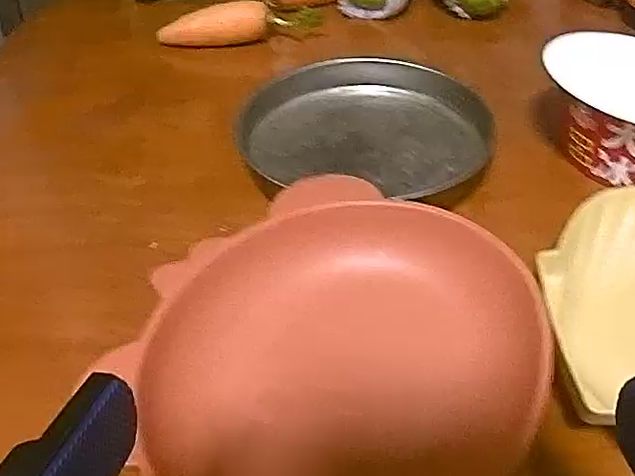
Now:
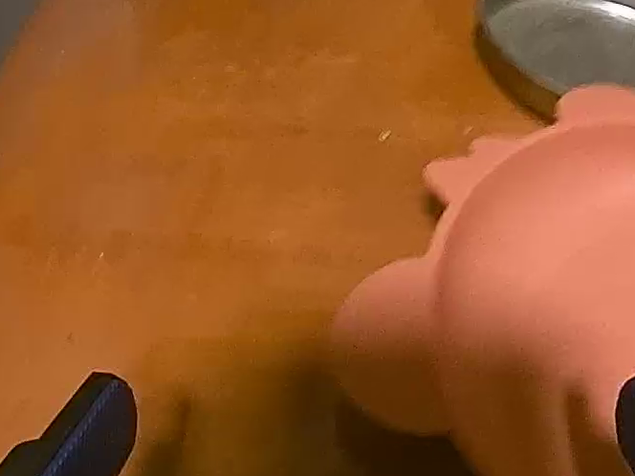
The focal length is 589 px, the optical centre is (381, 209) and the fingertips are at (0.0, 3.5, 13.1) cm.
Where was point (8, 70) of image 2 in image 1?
out of view
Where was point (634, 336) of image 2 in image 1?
[317, 396]
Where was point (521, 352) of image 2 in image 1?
[210, 426]
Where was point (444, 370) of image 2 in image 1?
[148, 448]
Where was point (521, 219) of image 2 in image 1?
[216, 312]
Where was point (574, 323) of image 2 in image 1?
[264, 393]
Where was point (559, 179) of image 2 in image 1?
[255, 271]
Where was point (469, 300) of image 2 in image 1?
[165, 388]
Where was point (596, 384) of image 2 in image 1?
[278, 441]
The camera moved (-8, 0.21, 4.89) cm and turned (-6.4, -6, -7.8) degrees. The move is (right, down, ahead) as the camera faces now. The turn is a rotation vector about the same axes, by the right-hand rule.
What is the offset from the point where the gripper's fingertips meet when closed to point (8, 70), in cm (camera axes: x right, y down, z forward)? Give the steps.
In image 1: out of view, so can't triangulate
Estimated depth ≈ 24.9 cm
Right of the camera ≈ -18.9 cm
Down from the camera ≈ -7.1 cm
Offset = (right, down, depth) − fingertips = (-18.9, -7.1, 24.9) − (0.0, 3.5, 13.1) = (-18.9, -10.6, 11.8) cm
Is that point where the fingertips would close? no
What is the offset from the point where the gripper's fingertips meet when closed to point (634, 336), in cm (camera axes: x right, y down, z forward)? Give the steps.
In image 1: (317, 396)
Lens distortion: too large to triangulate
Estimated depth ≈ 15.8 cm
Right of the camera ≈ 7.4 cm
Down from the camera ≈ 3.7 cm
Offset = (right, down, depth) − fingertips = (7.4, 3.7, 15.8) − (0.0, 3.5, 13.1) = (7.4, 0.2, 2.7) cm
Is that point where the fingertips would close? no
